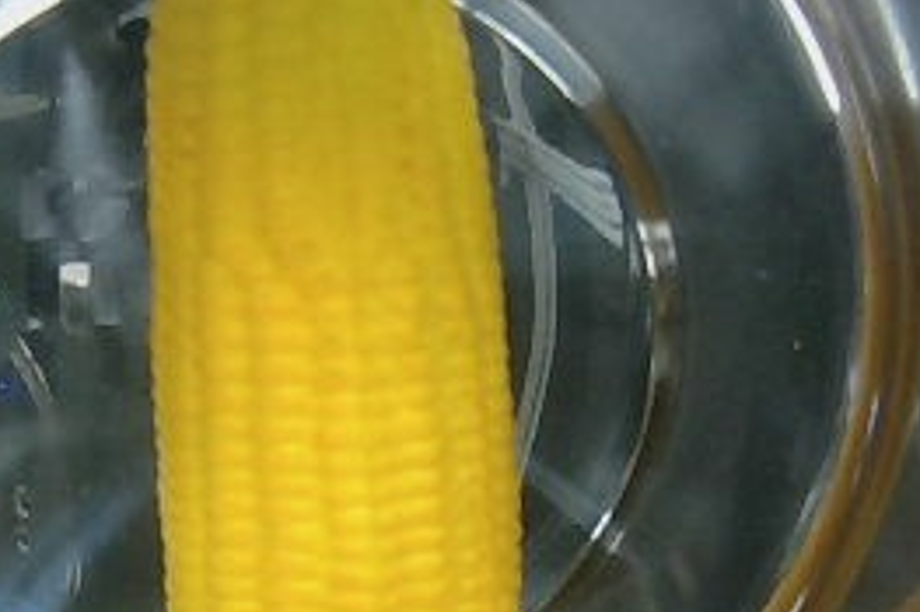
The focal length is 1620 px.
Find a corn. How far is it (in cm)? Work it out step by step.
Location: (327, 250)
Opposite edges: (156, 366), (505, 344)
Apparent span = √((505 - 156)² + (366 - 344)²) = 350 px
True span ≈ 4.4 cm
Distance from the camera = focal length × true span / apparent span = 1620 × 4.4 / 350 = 20.4 cm
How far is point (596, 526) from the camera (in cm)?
26.8
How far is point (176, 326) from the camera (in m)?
0.201
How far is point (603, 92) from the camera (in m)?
0.242
